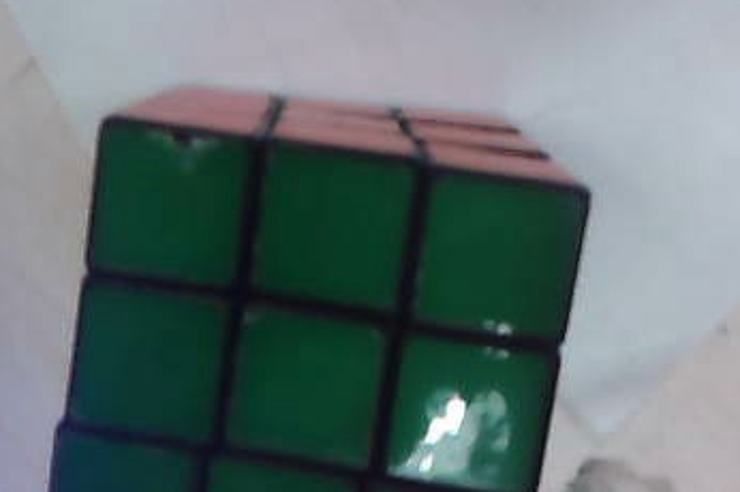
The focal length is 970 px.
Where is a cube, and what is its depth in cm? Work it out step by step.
Location: (319, 388)
Endpoints: (80, 309), (553, 395)
Size in the image = sqrt((553 - 80)**2 + (395 - 309)**2) = 481 px
True size ~ 5.8 cm
Depth = focal length * true size / size in the image = 970 * 5.8 / 481 = 11.7 cm
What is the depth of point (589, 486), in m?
0.177
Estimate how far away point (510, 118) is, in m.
0.169
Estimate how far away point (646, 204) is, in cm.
16.9
